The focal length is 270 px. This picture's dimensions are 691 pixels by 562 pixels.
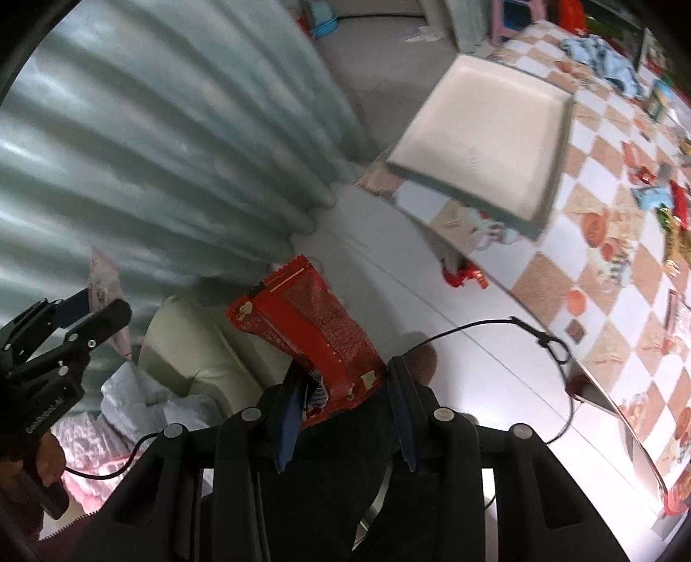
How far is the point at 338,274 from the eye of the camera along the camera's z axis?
0.940 m

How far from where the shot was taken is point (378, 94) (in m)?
1.034

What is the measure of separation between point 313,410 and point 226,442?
0.165 feet

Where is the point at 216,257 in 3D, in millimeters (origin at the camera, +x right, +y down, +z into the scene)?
(-433, -126, 797)

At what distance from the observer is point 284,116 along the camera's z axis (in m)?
0.633

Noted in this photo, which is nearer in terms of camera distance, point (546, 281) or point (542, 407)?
point (546, 281)

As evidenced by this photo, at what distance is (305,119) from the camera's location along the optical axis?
2.202 feet

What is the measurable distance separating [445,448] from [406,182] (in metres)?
0.301

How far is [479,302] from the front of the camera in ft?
2.414

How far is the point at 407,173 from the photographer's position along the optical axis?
0.289 metres

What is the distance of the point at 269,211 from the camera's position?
84.3 cm

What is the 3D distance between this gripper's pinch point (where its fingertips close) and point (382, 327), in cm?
72.9

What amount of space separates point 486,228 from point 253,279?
33.81 inches

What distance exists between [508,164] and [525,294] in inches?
6.07

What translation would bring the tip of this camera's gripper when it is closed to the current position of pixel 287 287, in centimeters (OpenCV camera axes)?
(-2.5, -3.9, -2.5)

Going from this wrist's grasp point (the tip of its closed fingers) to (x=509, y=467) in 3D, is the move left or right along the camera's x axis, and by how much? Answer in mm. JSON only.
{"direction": "right", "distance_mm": 45}

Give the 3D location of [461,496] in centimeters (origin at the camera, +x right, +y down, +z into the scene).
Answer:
(2.6, 4.6, 4.4)

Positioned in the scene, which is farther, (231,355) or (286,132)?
(286,132)

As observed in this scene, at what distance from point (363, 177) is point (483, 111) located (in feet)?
0.652

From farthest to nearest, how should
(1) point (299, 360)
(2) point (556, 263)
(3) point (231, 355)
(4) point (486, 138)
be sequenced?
(3) point (231, 355), (4) point (486, 138), (2) point (556, 263), (1) point (299, 360)

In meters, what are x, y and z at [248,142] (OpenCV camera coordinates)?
(-0.276, -0.423, 0.614)

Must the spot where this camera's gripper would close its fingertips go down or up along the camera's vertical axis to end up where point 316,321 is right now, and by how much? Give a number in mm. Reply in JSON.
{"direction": "up", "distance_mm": 26}

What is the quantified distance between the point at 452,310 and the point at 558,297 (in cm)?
56.9

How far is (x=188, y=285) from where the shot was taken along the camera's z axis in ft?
2.562

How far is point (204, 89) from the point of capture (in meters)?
0.415

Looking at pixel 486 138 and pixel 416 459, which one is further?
pixel 486 138

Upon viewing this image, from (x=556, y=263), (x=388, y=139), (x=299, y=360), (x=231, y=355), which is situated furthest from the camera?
(x=388, y=139)
